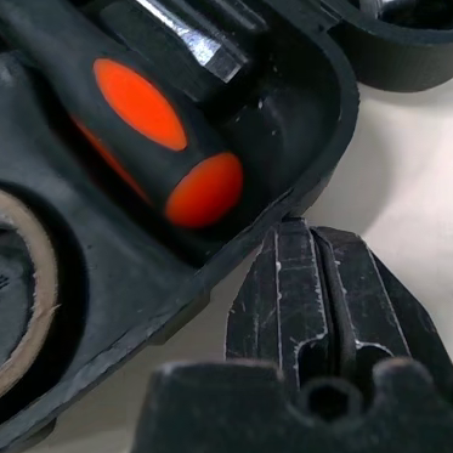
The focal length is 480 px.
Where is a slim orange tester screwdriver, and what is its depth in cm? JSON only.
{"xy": [148, 131], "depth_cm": 11.5}
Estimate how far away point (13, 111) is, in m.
0.123
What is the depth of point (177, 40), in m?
0.136
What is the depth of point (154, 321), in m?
0.093
